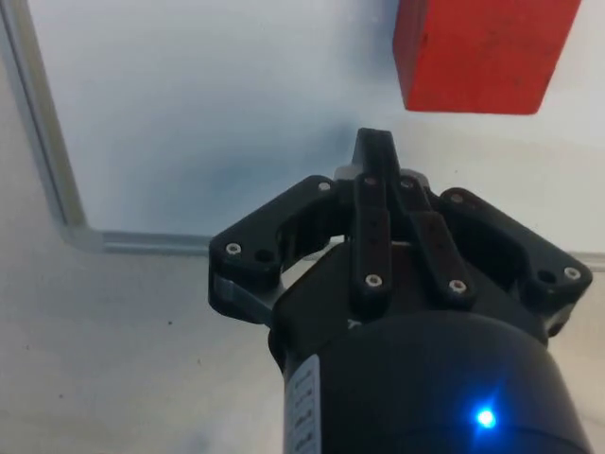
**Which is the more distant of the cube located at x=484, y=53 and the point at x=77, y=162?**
The point at x=77, y=162, I'd say.

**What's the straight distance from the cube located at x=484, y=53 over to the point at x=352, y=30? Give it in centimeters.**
Just about 7.1cm.

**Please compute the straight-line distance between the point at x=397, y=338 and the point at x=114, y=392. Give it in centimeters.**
Somewhere around 41.4cm.

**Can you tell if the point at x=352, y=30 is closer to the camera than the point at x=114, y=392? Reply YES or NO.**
YES

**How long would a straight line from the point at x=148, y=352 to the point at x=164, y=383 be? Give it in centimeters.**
Close to 4.5cm.

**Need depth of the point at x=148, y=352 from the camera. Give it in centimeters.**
The point at x=148, y=352 sits about 43.7cm away.

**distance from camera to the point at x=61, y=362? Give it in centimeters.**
It's roughly 44.7cm from the lens.

